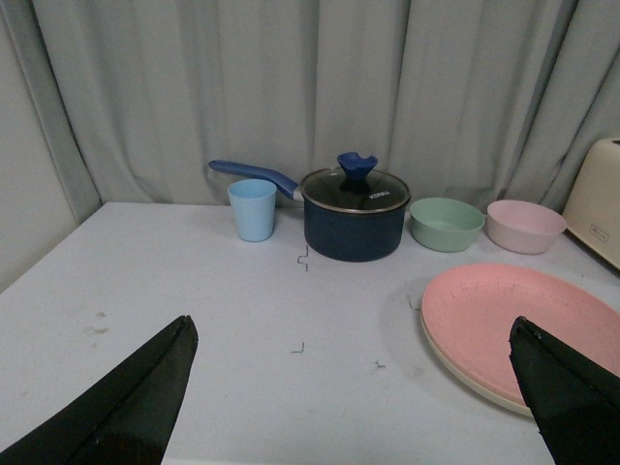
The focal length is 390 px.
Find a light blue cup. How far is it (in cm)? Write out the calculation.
Position in the image: (253, 196)
Opposite edges: (252, 179), (252, 241)
Size in the image = 241 − 179 = 62 px
Actual size ≈ 10.3 cm
Distance from the camera = focal length × actual size / size in the image = 390 × 10.3 / 62 = 64.8 cm
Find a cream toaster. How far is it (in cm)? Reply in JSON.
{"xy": [591, 213], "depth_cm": 61.1}
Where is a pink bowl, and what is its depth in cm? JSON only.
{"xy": [537, 220], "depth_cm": 66.5}
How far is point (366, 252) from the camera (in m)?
0.574
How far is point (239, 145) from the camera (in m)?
0.645
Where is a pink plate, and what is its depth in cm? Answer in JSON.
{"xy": [472, 302], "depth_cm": 49.8}
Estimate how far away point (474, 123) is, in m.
0.625
